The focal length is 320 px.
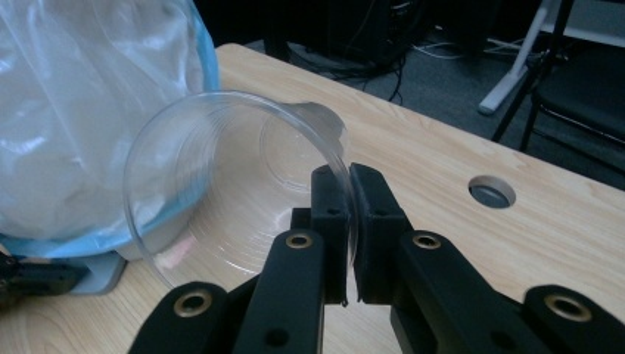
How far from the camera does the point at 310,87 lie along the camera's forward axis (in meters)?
0.522

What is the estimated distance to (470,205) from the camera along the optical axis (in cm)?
34.6

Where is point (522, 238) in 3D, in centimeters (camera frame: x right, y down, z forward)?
(21.1, 6.0, 31.6)

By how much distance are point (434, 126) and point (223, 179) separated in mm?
351

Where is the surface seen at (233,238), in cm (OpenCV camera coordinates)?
(-4.3, 3.3, 17.6)

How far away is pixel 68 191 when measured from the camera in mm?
210

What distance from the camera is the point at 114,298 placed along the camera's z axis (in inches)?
11.48

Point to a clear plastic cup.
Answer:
[221, 185]

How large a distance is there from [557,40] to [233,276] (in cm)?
94.8

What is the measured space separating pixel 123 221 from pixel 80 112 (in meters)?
0.105

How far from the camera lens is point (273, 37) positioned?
1520mm

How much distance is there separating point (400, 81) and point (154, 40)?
1556 millimetres

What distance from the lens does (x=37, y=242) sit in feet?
0.839

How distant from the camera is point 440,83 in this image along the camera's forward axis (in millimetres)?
1601

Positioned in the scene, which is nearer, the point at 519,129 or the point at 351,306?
the point at 351,306

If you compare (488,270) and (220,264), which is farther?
(488,270)

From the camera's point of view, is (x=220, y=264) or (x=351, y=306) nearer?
(x=220, y=264)

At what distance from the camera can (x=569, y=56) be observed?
156.3cm
